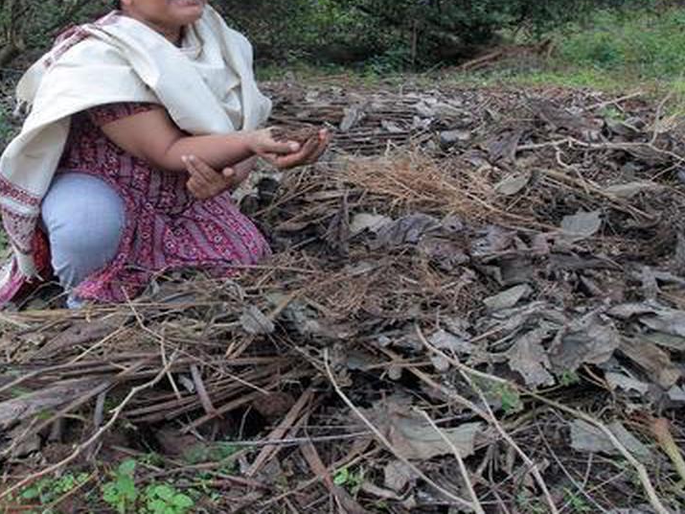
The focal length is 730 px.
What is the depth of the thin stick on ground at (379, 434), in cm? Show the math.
Edges: (324, 371), (484, 511)
Actual span ≈ 40.1 cm
Span in pixels = √((484 − 324)² + (511 − 371)²) = 213 px
Distance = focal length × actual span / span in pixels = 730 × 40.1 / 213 = 137.4 cm
